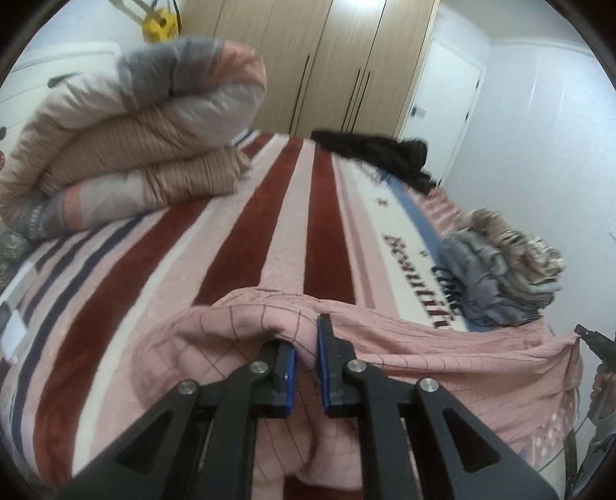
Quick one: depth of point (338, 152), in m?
0.970 m.
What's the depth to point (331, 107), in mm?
1614 mm.
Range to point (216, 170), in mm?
443 mm.
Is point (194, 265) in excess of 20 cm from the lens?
Yes.
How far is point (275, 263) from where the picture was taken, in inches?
13.8 in.
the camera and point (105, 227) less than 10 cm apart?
No.
